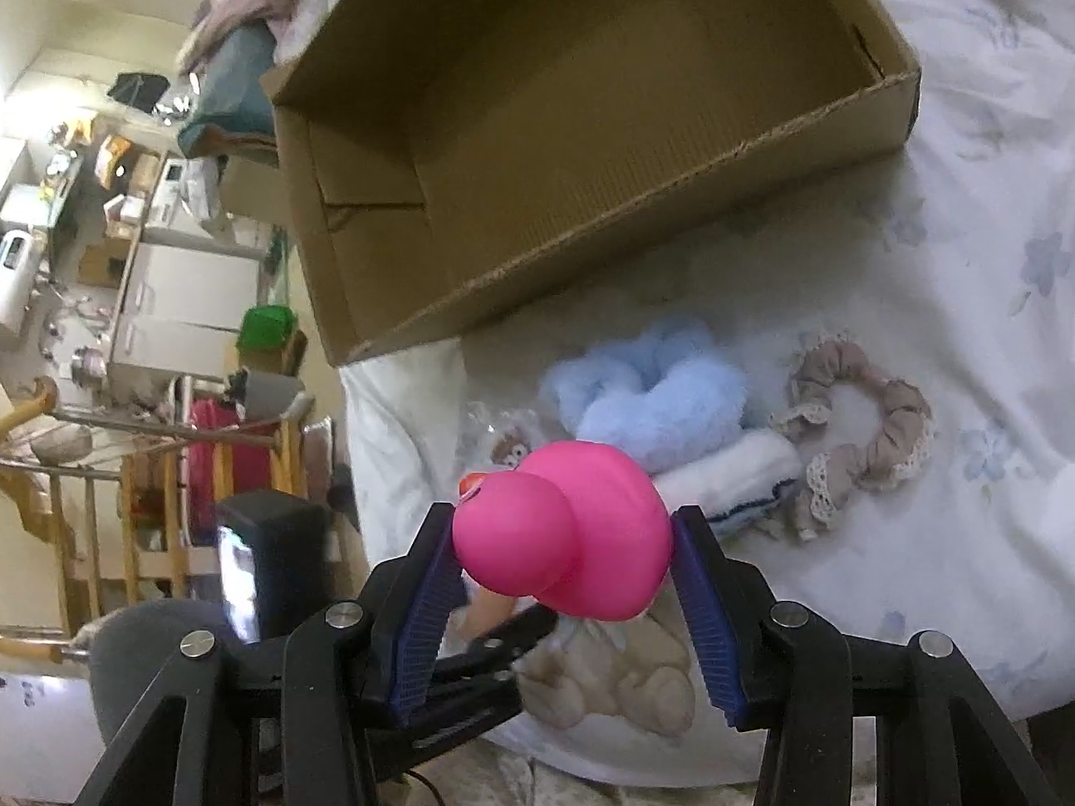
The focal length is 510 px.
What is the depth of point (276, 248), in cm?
242.0
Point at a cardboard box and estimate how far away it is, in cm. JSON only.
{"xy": [611, 36], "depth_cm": 22.2}
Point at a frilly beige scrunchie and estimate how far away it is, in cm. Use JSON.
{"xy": [897, 452], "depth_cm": 14.8}
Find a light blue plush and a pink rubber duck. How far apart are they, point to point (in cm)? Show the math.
Light blue plush: at (662, 395), depth ≈ 16.0 cm
Pink rubber duck: at (570, 531), depth ≈ 10.6 cm
Difference across the image ≈ 4.1 cm
Depth difference = 16.0 − 10.6 = 5.4 cm
Straight-line distance = √(difference across the image² + depth difference²) = √(4.1² + 5.4²) = 6.8 cm
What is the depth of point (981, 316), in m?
0.135
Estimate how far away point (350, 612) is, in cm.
7.5
